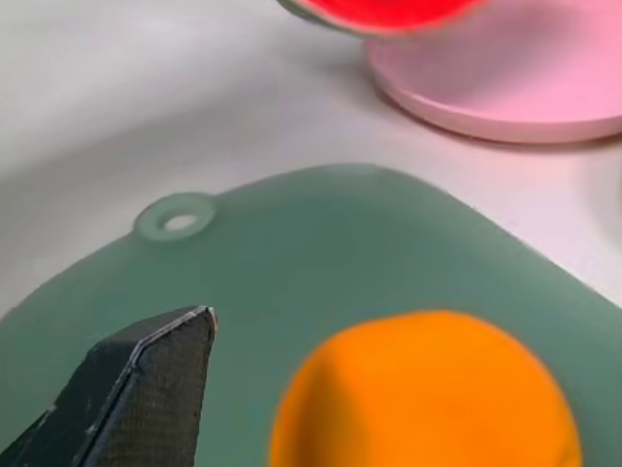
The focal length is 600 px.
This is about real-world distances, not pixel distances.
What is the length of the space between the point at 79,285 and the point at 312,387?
0.161 m

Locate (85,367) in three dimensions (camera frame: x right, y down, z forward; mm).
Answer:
(-27, 16, 74)

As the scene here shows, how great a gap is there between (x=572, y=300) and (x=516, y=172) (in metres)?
0.087

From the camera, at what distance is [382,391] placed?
128 millimetres

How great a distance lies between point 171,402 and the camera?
80mm

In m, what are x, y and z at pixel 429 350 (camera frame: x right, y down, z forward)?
(0.027, 0.027, 0.133)

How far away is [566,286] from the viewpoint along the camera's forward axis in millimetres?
224

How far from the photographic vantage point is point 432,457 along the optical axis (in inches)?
4.65

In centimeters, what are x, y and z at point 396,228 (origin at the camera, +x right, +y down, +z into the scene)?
(3.8, -0.2, 26.3)

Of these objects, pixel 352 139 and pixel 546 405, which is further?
pixel 352 139

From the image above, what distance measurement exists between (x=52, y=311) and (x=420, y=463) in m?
0.186

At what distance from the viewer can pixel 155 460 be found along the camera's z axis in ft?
0.240

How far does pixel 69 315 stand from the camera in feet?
0.817

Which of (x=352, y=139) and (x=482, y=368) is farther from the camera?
(x=352, y=139)

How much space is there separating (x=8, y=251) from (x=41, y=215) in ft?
0.087

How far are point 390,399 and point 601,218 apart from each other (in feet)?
0.565

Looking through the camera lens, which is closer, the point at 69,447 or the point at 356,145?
the point at 69,447

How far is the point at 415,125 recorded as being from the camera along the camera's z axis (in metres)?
0.329

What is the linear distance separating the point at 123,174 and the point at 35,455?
0.920ft

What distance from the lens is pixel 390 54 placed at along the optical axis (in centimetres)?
38.2

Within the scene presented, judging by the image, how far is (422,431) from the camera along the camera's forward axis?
12.1cm

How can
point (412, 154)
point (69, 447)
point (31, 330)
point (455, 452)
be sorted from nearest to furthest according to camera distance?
point (69, 447) < point (455, 452) < point (31, 330) < point (412, 154)

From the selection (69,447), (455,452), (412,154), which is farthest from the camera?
(412,154)
